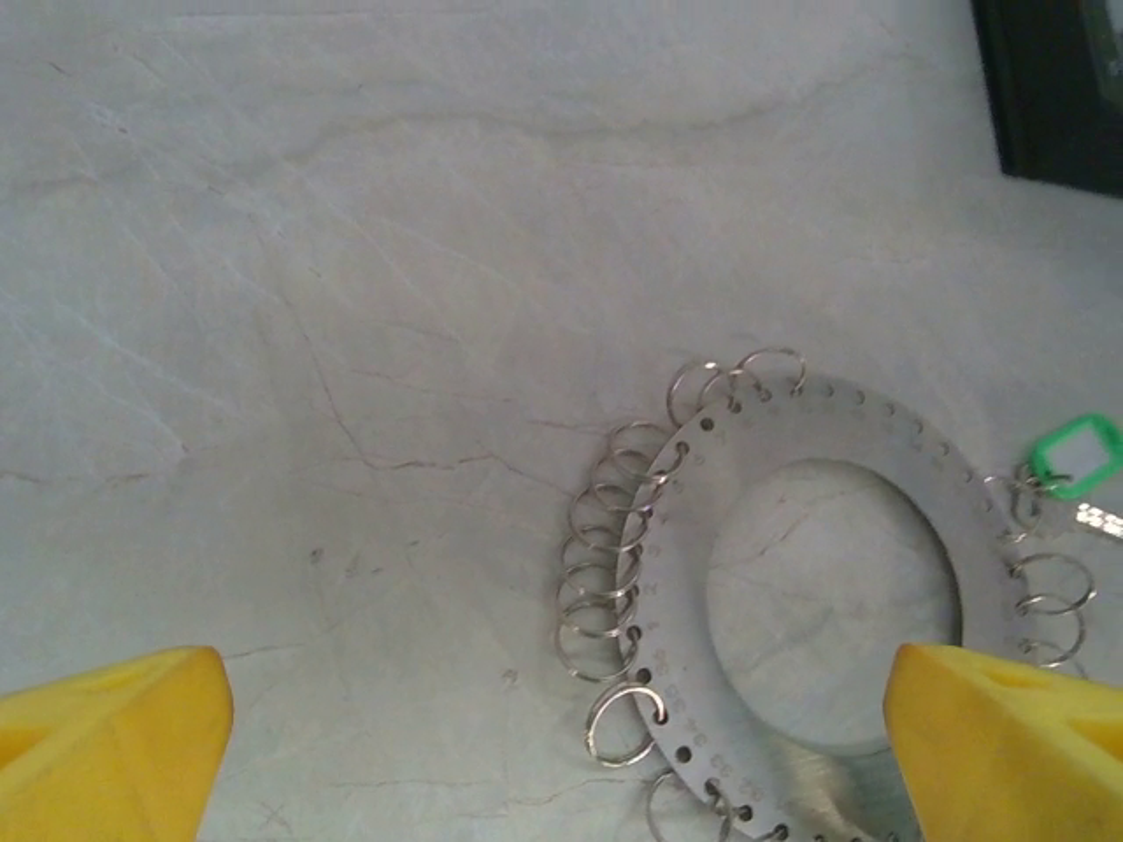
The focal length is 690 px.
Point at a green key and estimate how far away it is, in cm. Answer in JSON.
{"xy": [1074, 456], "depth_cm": 24.7}
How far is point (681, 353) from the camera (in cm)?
22.4
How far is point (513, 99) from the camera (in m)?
0.24
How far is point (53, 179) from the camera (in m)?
0.20
